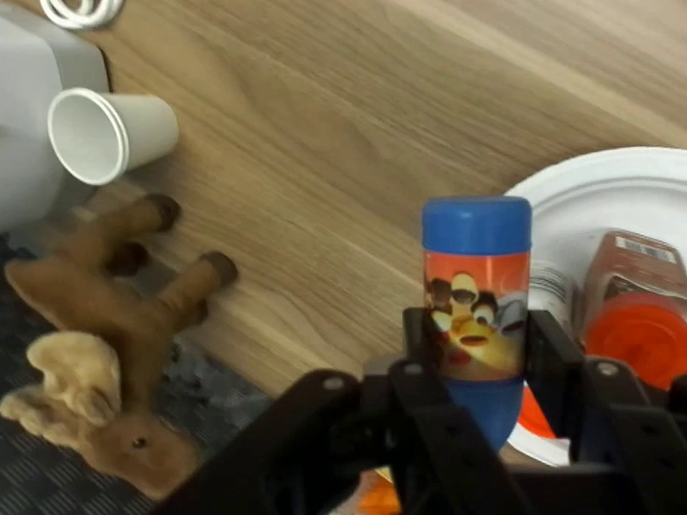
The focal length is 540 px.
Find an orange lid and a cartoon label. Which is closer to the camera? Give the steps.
Orange lid: at (640, 335), depth ≈ 23.0 cm
Cartoon label: at (475, 284), depth ≈ 15.9 cm
Comparison: 15.9 < 23.0
Closer to the camera: cartoon label
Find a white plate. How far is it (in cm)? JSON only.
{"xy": [683, 197], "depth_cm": 29.6}
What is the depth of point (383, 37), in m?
0.331
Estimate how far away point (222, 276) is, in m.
0.422
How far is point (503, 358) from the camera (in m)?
0.163
